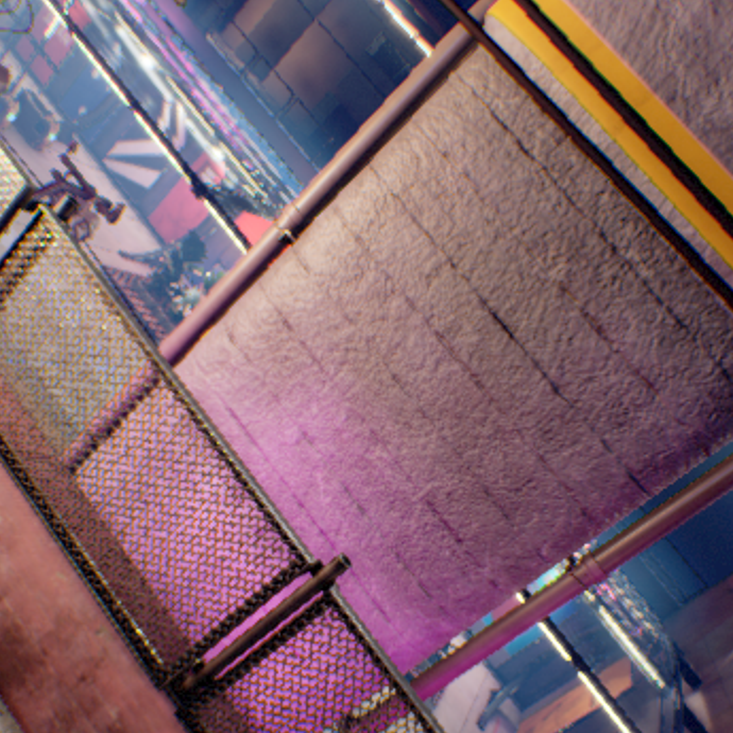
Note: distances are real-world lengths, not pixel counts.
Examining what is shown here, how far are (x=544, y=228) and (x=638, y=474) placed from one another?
170 centimetres

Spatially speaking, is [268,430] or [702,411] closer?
[702,411]

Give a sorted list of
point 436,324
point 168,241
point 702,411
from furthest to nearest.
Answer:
point 168,241
point 436,324
point 702,411

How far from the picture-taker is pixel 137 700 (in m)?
3.51

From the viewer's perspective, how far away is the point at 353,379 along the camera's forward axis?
496cm

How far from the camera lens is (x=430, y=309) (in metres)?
4.81

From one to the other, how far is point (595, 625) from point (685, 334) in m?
21.2

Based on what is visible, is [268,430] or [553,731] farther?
[553,731]

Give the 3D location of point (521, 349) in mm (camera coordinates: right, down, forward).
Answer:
(1030, -82, 4578)

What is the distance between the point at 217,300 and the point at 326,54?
2002 inches

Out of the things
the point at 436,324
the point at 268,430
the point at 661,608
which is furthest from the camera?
the point at 661,608

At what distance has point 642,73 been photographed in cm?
440

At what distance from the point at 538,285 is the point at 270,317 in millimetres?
1956

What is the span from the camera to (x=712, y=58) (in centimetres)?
428

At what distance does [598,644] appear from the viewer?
78.7 feet

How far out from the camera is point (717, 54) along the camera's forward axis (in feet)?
14.0

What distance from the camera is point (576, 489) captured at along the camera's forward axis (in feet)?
14.4

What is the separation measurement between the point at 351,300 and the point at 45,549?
8.51ft

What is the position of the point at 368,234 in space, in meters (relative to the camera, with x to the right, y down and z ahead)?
(0.02, -0.88, 5.00)

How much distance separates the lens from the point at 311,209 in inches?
221

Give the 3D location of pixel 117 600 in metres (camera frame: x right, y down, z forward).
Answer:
(-1.35, 1.28, 3.55)

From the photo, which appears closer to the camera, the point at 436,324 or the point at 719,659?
the point at 436,324

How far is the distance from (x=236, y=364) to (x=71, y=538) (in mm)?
1983
